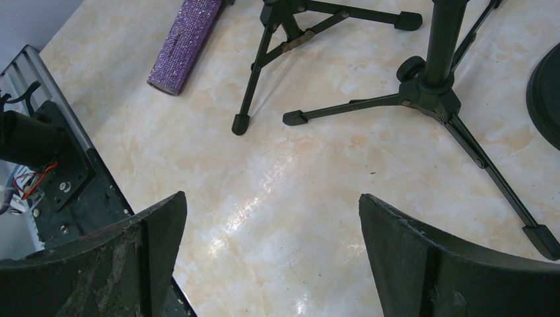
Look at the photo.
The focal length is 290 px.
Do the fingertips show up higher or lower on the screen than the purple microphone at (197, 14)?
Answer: Lower.
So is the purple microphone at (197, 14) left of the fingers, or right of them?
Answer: Left.
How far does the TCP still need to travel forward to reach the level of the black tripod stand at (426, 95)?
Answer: About 8 centimeters.
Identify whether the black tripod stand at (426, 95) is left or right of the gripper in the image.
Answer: Right.
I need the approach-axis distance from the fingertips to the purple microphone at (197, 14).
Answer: About 27 centimeters.
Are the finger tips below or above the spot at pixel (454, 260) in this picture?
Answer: Above.
